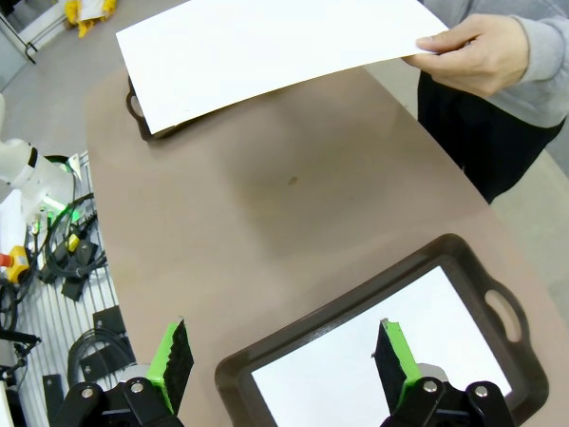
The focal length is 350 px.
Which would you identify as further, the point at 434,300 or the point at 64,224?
the point at 64,224

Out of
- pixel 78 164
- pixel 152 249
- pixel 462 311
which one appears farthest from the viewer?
pixel 78 164

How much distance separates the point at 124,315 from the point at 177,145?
0.292m

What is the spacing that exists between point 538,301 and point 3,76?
4326 millimetres

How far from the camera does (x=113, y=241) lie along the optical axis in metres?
0.521

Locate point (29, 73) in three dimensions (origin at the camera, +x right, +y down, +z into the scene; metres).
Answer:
(-2.623, -1.496, 2.696)

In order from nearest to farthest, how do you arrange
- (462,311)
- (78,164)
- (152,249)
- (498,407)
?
1. (498,407)
2. (462,311)
3. (152,249)
4. (78,164)

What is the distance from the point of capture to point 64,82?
2.244m

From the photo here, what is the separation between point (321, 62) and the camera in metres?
0.257

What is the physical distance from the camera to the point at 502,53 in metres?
0.231

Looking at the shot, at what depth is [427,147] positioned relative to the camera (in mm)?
458

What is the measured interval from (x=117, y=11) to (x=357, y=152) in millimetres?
3091

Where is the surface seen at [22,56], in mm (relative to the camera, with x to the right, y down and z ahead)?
(-2763, -1719, 2645)

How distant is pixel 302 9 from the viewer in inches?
11.24

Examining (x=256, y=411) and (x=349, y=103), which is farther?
(x=349, y=103)

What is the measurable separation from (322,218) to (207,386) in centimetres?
26.6

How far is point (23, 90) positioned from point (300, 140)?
3.468 metres

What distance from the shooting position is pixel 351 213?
448 mm

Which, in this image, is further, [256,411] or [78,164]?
[78,164]

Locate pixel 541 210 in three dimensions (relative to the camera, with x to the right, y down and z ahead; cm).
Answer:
(97.5, -2.2, 105.8)

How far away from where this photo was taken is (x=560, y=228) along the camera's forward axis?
100.7 centimetres

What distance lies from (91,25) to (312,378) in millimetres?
3492

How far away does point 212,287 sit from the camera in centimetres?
45.4
